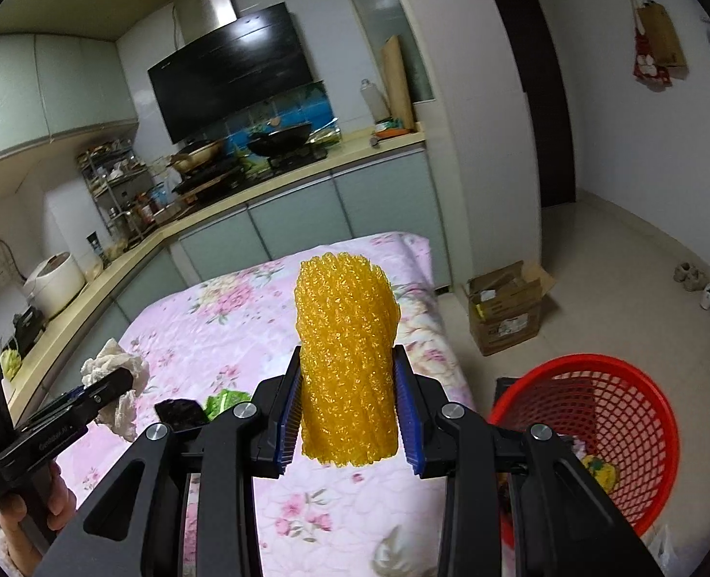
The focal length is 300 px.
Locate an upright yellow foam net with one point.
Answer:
[347,357]

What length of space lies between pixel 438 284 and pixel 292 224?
72.6 centimetres

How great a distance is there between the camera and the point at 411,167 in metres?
1.07

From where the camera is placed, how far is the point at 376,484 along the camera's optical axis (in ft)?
0.62

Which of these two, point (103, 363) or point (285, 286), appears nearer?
point (103, 363)

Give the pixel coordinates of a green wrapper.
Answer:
(226, 401)

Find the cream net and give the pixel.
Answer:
(112, 360)

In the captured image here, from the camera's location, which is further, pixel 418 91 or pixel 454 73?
pixel 418 91

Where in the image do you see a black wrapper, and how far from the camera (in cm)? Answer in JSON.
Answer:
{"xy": [180, 413], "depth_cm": 23.0}

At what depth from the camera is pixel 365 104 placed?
4.541 feet

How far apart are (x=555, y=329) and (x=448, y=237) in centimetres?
60.0

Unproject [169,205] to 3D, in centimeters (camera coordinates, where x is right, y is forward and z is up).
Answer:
(-96.3, 129.1, 42.9)

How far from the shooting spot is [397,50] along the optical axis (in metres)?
0.82

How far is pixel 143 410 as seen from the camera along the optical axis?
0.33 metres

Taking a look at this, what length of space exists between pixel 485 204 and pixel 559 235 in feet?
3.29

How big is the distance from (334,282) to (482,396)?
0.98m

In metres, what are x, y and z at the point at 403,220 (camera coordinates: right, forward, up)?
(0.201, 1.190, 0.276)

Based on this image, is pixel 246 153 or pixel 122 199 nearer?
pixel 122 199

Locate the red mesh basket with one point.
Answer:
[609, 425]

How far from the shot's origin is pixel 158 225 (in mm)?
1296

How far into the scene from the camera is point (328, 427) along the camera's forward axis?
93 millimetres

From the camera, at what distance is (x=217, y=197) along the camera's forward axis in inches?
45.86

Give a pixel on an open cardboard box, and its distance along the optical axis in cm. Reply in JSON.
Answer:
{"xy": [507, 304], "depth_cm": 93.2}
